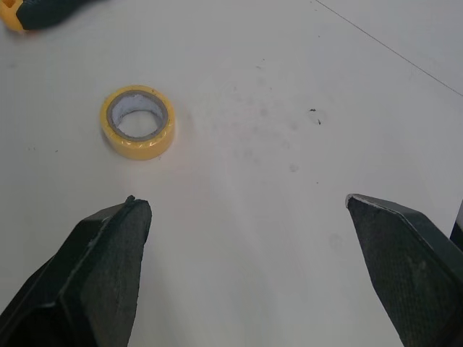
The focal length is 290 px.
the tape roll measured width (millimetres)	44
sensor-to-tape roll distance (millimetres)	192
